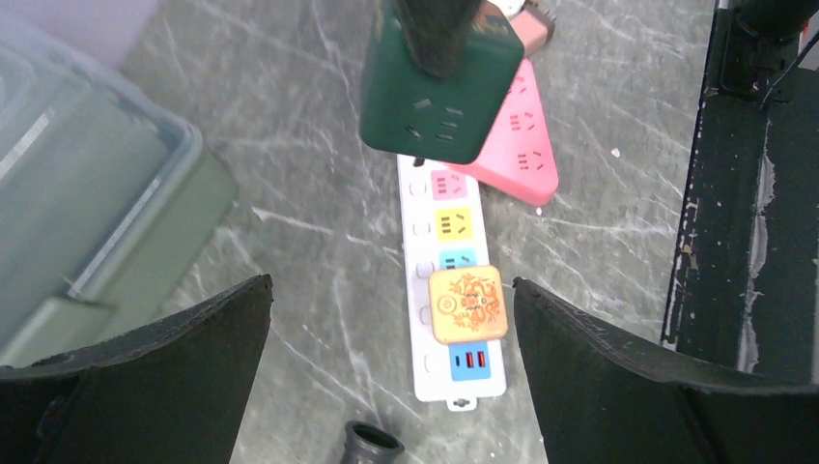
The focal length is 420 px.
How far left or right should I steer the arm to line up with the white power strip located at <438, 192>? -> Approximately 3.4 cm right.
How far left or right should I steer the arm to line up with the dark green plug located at <428, 115>? -> Approximately 1.3 cm right.
How far left or right should I steer the arm to line up with the pink plug located at <513, 166>? -> Approximately 10.0 cm right.
What is the forward (approach-axis) distance from the jaw tips to the white power strip located at <438, 192>? -> About 21.3 cm.
Still short of the pink plug located at <513, 166> after the jaws advance 40 cm straight ahead? -> no
